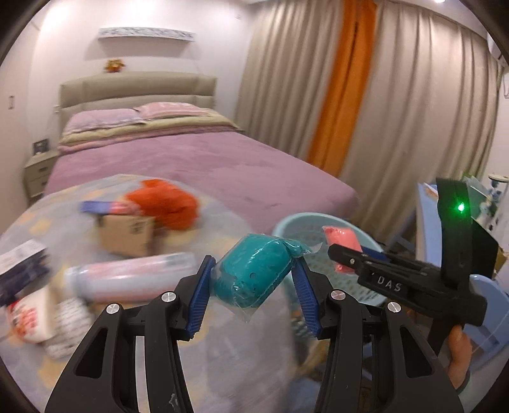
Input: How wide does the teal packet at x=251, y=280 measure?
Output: The true width of the teal packet at x=251, y=280 is 3.5 cm.
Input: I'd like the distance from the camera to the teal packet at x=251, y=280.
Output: The teal packet at x=251, y=280 has a depth from the camera of 9.7 cm.
